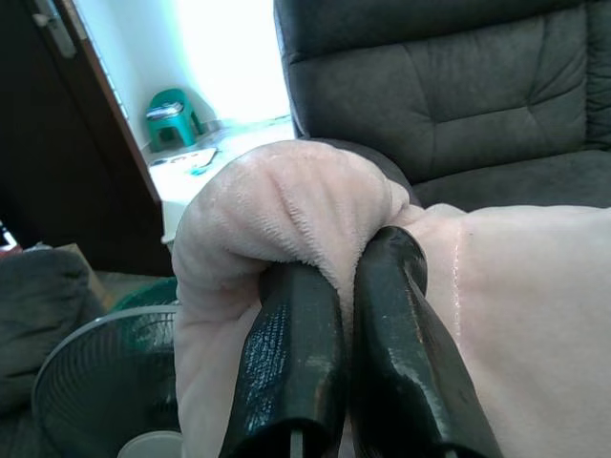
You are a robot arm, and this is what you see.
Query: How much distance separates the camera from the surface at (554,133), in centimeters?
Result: 89.2
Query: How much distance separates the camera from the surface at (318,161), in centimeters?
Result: 8.4
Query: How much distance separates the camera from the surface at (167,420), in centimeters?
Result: 51.8
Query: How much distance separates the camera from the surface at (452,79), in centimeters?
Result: 86.8
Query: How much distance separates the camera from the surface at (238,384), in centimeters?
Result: 6.1
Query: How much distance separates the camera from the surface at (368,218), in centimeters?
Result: 8.6
